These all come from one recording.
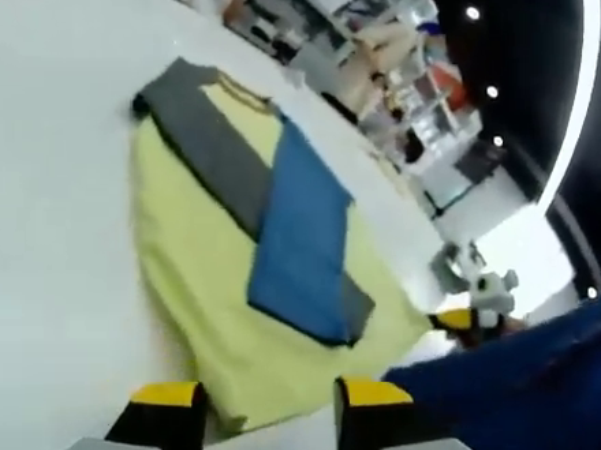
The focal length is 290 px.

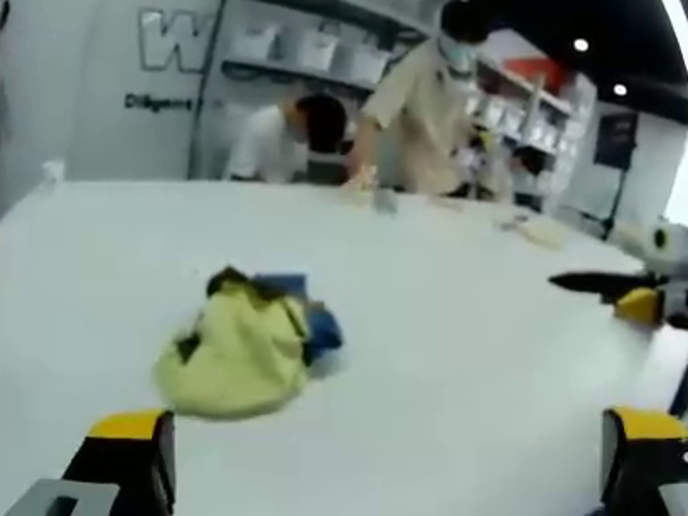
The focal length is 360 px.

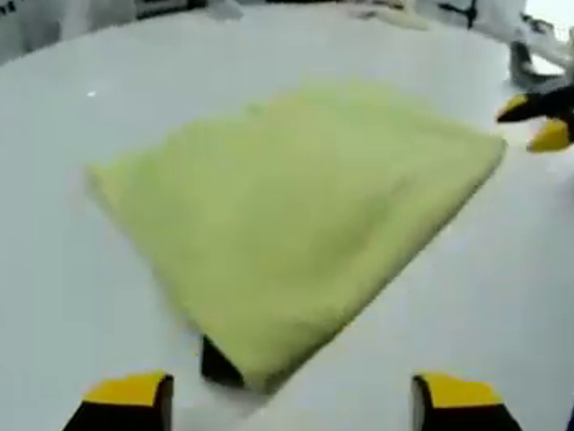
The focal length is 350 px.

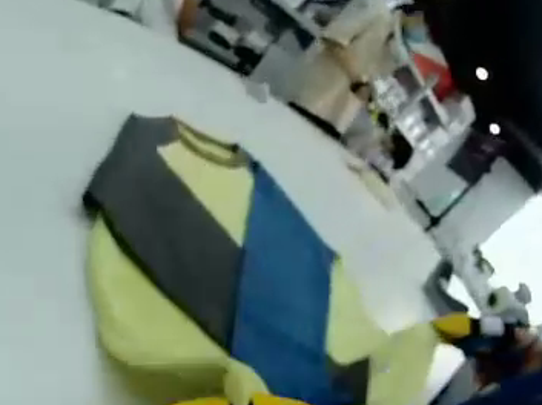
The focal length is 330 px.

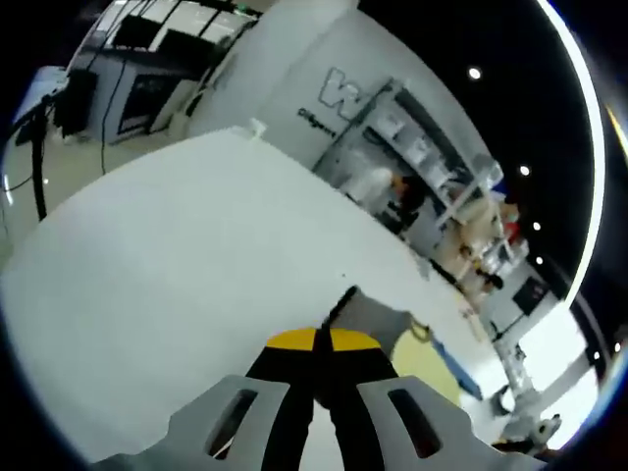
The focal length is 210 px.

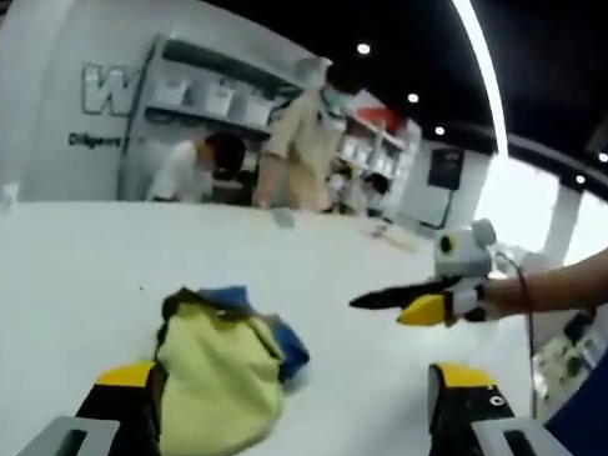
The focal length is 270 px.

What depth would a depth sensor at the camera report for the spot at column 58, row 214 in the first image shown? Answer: roughly 4.1 in
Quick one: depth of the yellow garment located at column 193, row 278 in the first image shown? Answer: roughly 5.7 in
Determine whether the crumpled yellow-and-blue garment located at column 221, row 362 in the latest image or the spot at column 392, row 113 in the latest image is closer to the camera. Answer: the crumpled yellow-and-blue garment located at column 221, row 362 in the latest image
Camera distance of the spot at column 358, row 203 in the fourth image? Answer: roughly 35.7 in
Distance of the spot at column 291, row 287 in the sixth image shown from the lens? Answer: roughly 20.9 in
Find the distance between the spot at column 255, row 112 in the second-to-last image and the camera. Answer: roughly 70.5 in
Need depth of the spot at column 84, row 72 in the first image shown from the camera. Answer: roughly 6.9 in
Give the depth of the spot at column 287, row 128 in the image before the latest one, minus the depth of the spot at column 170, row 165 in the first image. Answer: 66.8 in
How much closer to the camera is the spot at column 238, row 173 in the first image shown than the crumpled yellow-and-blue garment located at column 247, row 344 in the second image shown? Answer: 4.3 in
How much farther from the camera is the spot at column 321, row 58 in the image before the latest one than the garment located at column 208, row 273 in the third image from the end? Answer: 51.0 in
